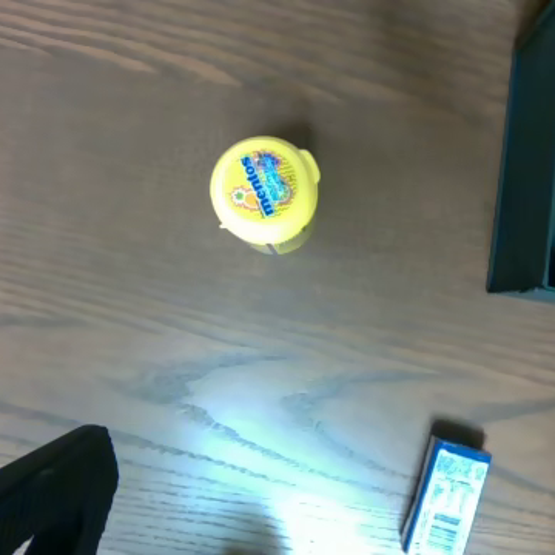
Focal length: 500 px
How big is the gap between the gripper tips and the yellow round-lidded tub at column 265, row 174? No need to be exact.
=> I'd put it at 19 centimeters.
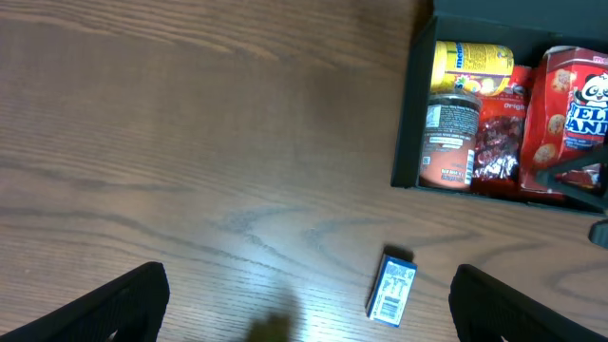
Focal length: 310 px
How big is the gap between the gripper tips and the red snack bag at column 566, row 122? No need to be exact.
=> I'd put it at 34 centimeters.
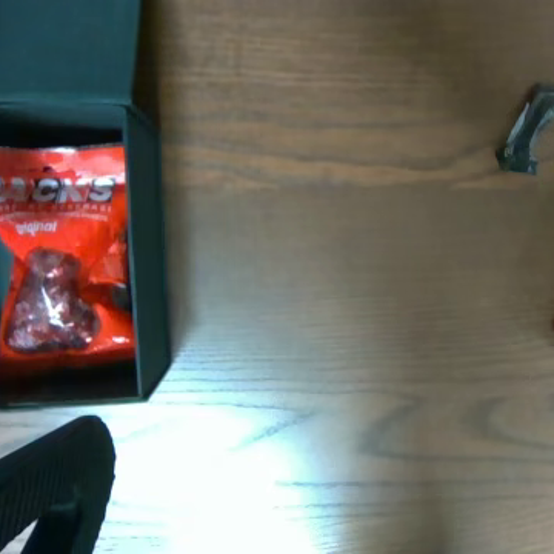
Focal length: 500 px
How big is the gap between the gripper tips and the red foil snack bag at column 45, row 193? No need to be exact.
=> I'd put it at 31 centimeters.
